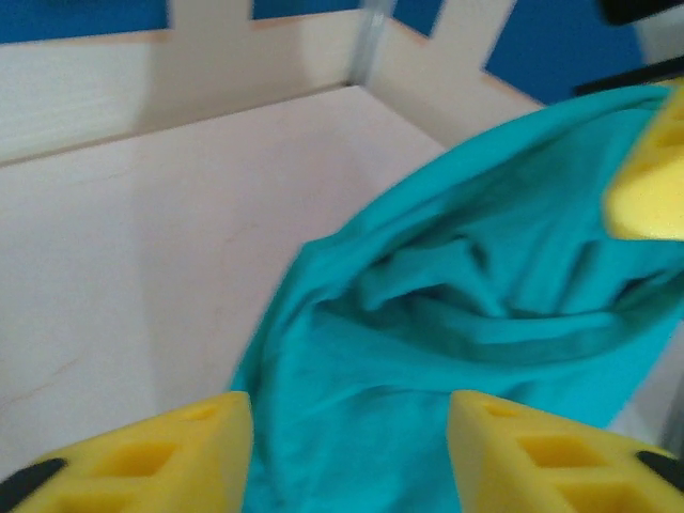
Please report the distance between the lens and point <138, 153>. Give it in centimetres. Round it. 55 cm
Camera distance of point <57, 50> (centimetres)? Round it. 46 cm
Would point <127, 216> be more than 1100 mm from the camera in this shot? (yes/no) no
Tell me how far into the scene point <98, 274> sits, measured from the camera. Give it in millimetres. 420 mm
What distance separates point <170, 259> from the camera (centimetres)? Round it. 45 cm
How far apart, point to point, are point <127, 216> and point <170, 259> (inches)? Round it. 3 in
